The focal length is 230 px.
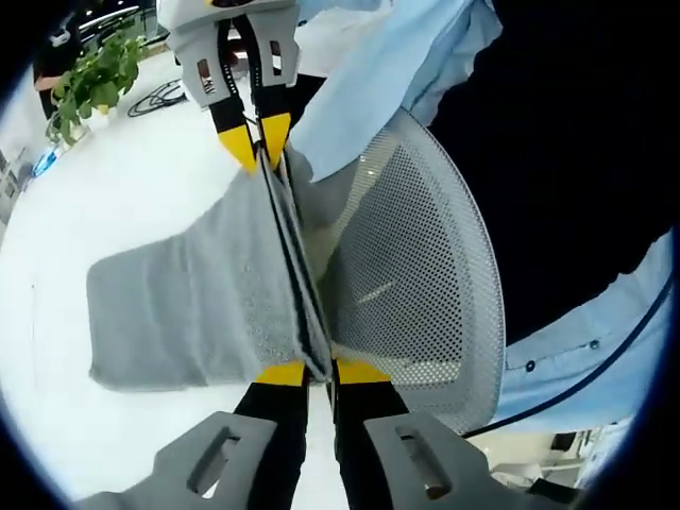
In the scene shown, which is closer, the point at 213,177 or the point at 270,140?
the point at 270,140

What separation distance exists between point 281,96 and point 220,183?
0.723 feet

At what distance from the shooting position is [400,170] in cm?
20.7

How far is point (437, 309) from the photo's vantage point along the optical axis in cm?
16.3

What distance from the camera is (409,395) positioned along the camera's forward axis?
0.514ft

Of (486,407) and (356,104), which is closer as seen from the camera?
(486,407)

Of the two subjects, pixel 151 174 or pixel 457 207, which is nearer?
pixel 457 207

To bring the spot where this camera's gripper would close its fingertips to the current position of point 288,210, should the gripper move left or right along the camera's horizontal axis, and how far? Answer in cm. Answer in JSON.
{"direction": "left", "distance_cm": 2.8}

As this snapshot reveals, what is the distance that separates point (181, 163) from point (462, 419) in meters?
0.487

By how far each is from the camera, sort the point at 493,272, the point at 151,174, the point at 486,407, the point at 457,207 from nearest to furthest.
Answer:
1. the point at 486,407
2. the point at 493,272
3. the point at 457,207
4. the point at 151,174

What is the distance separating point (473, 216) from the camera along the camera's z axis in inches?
5.92

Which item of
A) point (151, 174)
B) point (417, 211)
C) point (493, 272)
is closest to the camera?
point (493, 272)

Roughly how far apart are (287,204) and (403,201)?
0.113 meters

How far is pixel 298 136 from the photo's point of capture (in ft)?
1.014

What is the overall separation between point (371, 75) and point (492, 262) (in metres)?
0.216

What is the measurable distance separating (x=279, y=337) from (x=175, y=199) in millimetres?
285

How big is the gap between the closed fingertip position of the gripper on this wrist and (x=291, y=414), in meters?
0.064

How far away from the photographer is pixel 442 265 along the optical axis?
0.168 metres

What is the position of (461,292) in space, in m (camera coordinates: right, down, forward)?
(0.097, 0.025, 0.148)

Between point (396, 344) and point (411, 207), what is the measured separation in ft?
0.414

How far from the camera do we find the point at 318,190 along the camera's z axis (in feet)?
0.973

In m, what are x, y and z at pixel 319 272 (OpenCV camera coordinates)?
(-0.017, 0.017, 0.285)

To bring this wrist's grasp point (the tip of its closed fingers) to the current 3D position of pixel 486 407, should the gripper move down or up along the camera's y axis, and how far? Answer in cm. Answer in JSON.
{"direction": "down", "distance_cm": 4.5}

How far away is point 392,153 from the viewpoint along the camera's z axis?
213 mm

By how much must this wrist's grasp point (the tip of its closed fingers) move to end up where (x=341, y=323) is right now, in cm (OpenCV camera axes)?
(1.2, 2.1, 12.1)

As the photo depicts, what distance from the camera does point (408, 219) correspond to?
20.0 centimetres

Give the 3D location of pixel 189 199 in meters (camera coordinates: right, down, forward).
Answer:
(-0.211, -0.089, 0.275)
